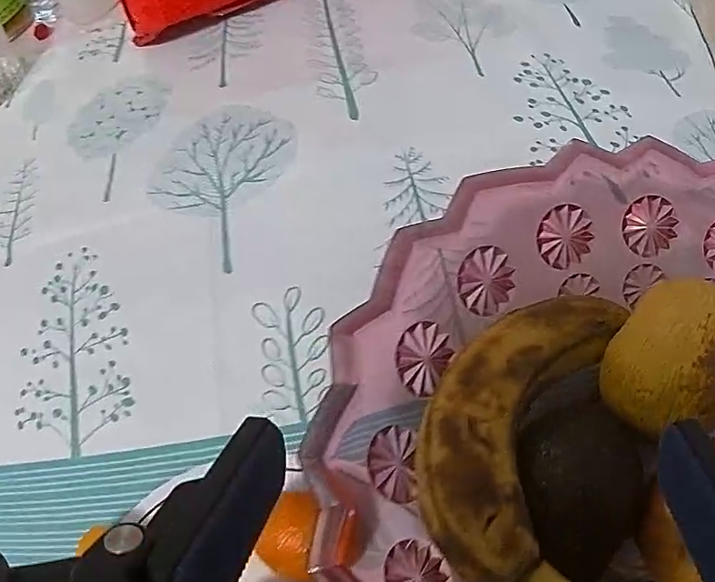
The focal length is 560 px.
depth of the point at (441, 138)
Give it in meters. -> 0.329 m.
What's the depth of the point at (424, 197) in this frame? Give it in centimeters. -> 30.9 cm.
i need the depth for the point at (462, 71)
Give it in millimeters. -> 356 mm.
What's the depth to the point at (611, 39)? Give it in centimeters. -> 36.2 cm.
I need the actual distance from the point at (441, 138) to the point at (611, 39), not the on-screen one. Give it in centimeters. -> 17.3 cm.
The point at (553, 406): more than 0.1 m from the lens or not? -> Yes.
